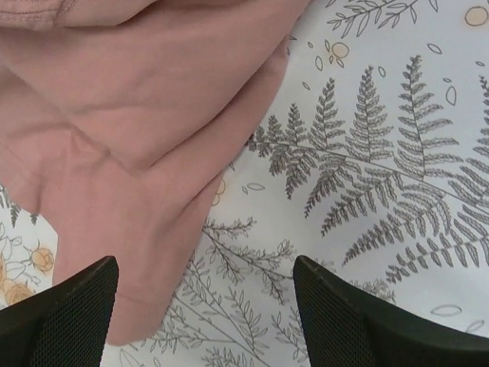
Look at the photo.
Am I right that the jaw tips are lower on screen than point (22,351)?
No.
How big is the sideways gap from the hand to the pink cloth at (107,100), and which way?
Left 5 cm.
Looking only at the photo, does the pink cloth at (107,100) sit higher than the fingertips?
Yes.
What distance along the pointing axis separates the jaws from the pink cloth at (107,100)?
8 cm.
